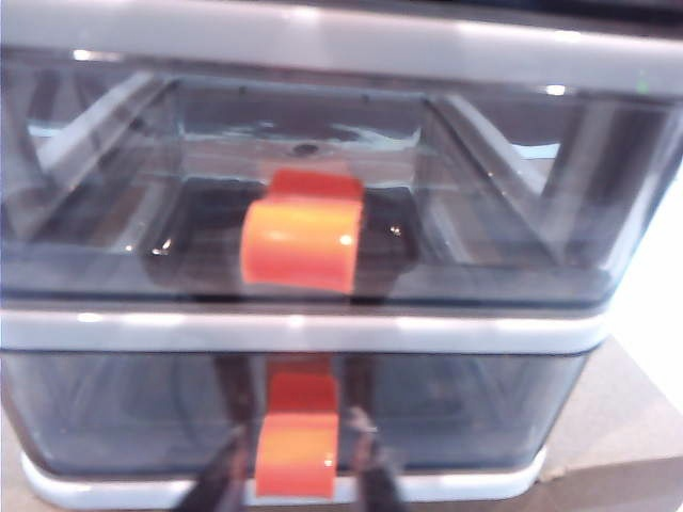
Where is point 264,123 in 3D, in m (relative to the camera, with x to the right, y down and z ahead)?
(-0.013, -0.021, 0.074)

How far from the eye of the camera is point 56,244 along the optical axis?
0.083 metres

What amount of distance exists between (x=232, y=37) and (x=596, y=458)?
14.3 cm

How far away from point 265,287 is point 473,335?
1.66 inches

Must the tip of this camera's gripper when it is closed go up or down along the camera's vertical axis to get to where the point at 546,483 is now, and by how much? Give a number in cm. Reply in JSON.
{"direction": "down", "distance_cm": 2.7}

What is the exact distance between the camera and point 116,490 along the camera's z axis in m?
0.113

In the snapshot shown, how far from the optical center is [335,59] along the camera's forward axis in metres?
0.067

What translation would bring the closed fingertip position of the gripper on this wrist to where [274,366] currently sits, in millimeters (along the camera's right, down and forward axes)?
(-6, -15, 5)

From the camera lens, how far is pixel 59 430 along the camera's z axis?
10.5 cm

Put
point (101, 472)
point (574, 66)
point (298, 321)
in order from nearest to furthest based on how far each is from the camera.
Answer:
point (574, 66) < point (298, 321) < point (101, 472)

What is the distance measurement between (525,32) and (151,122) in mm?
55

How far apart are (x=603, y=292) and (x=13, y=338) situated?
112 mm

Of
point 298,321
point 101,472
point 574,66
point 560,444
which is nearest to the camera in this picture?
point 574,66

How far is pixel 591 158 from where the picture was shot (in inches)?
3.21

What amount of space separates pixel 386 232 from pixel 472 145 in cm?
2.0

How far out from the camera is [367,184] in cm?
8.1

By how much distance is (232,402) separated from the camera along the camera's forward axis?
105 mm

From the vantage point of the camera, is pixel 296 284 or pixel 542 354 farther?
pixel 542 354

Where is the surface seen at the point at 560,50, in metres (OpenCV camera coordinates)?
(0.030, -0.030, 0.070)

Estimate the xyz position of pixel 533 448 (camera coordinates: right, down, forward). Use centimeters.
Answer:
(4.6, 4.8, 12.3)

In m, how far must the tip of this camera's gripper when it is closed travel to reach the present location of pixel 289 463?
0.004

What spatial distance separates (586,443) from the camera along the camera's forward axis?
0.142 m

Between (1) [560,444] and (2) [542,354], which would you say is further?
(1) [560,444]

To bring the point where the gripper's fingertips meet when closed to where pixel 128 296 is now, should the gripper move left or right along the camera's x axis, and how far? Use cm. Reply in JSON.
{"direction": "left", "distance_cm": 3.1}

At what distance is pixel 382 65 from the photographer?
0.069 metres

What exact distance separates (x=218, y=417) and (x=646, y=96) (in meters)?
0.101

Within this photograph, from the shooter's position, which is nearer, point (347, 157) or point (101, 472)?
point (347, 157)
